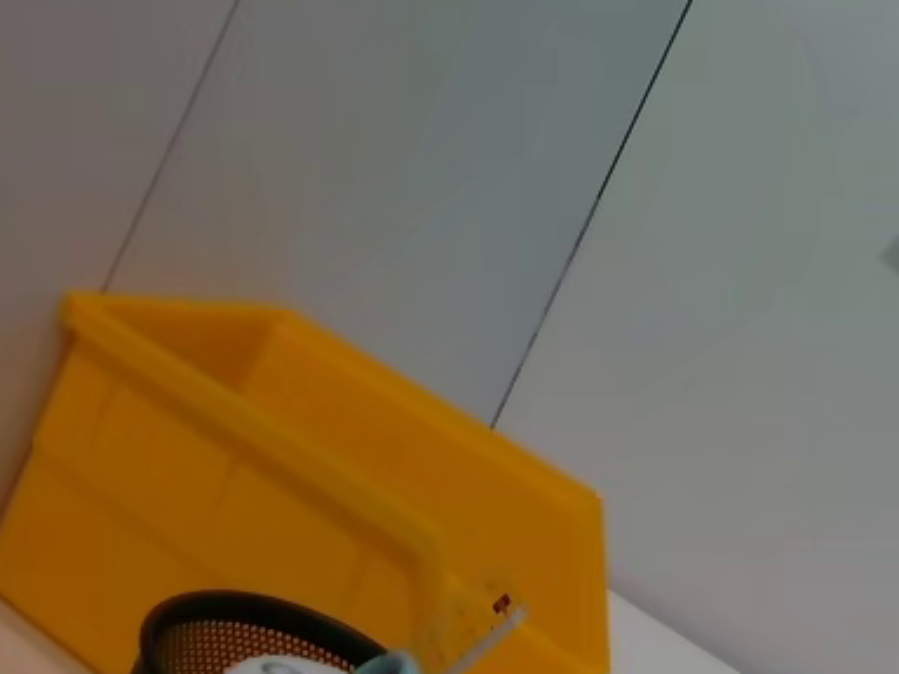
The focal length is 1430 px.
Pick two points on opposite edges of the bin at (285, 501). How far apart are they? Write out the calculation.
Physical span ≈ 22.5 cm
Opposite edges: (10, 489), (590, 489)
Span in the image = 590 − 10 = 580 px
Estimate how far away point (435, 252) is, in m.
0.772
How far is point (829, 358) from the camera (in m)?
0.876
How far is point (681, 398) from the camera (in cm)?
90.2
